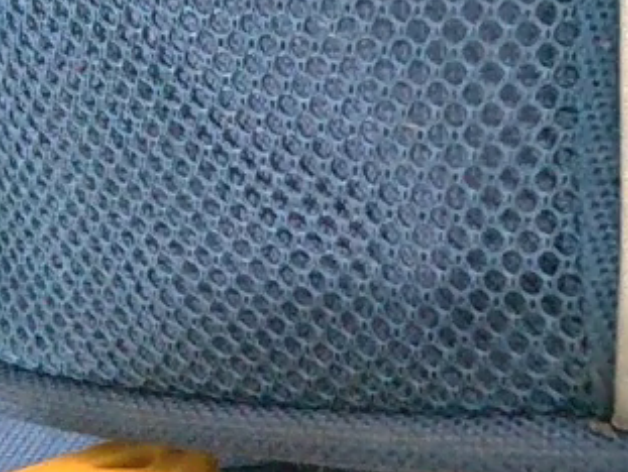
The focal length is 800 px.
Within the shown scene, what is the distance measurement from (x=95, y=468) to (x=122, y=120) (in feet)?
0.114

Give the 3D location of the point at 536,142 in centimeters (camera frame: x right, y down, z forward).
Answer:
(1.7, -0.7, 6.0)

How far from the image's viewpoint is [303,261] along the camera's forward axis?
0.222 ft

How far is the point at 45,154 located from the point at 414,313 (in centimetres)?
3.6

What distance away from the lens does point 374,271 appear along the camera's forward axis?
65mm

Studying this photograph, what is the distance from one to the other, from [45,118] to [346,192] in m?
0.029

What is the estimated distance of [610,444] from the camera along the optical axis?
0.206 feet

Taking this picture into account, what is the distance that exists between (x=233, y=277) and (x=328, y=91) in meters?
0.018

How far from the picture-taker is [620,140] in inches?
2.25

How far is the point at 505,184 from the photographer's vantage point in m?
0.062

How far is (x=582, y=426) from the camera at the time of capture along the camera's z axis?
0.065 m

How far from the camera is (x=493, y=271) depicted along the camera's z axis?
63mm

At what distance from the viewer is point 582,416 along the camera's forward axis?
0.063 m

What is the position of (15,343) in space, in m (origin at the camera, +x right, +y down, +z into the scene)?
(-0.029, 0.010, 0.080)

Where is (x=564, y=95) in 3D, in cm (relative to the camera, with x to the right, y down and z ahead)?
(1.9, -1.1, 5.9)

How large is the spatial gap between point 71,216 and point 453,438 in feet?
0.128

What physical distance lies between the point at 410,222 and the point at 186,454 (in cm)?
3.6

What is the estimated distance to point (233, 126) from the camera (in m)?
0.067
